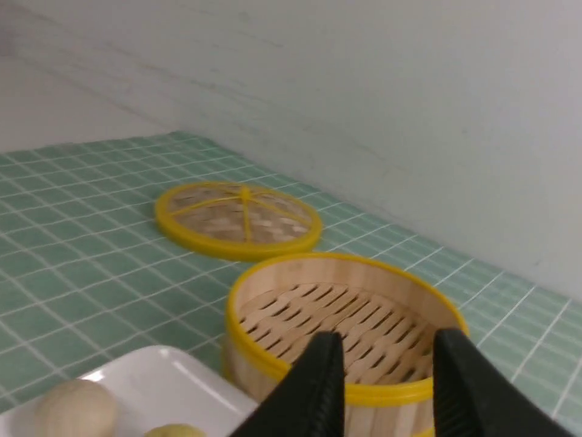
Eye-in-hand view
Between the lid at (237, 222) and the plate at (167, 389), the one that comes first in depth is the plate.
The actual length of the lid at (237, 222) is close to 0.220m.
